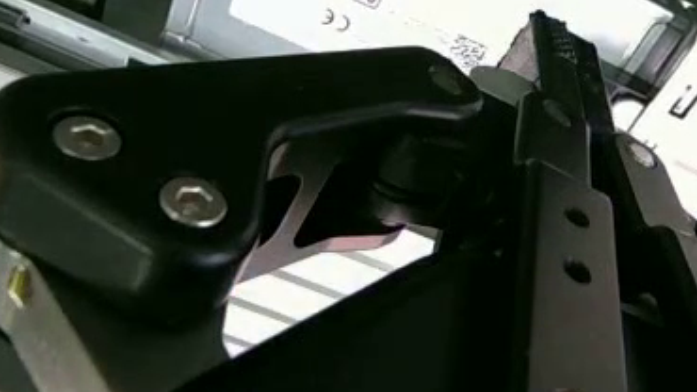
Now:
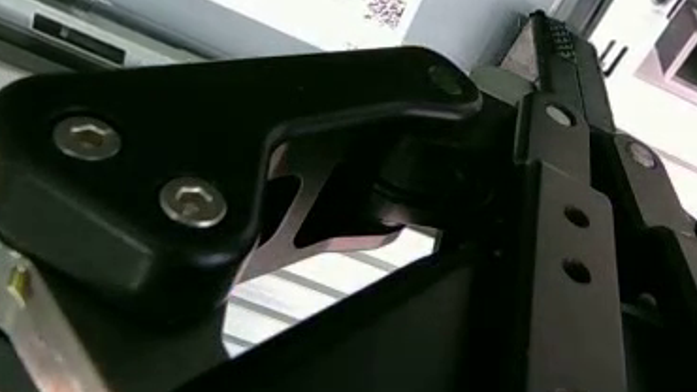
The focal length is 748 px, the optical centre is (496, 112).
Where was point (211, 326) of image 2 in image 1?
on the gripper
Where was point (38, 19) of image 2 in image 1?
[131, 63]
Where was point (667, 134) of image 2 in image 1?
out of view
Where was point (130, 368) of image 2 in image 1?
on the gripper
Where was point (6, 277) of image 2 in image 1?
on the gripper
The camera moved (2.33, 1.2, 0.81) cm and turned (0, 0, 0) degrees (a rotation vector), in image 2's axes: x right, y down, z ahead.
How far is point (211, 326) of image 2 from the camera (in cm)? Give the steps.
Match in image 1: it moves with the camera, so can't triangulate
Depth ~ 7.5 cm
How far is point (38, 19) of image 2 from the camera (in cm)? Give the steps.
Match in image 1: (131, 63)
Lens distortion: small
Corrected for the turn = (131, 63) rotated by (0, 0, 0) degrees = (131, 63)
Shift in x = 131 - 38 = 93 px
Pixels from centre = 131 - 496 = -365 px
Depth = (focal length * move right - pixels from centre * move ahead) / shift = (748 * 2.33 - (-365) * 0.81) / 93 = (1742.84 - (-295.65)) / 93 = 2038.49 / 93 = 21.9 cm
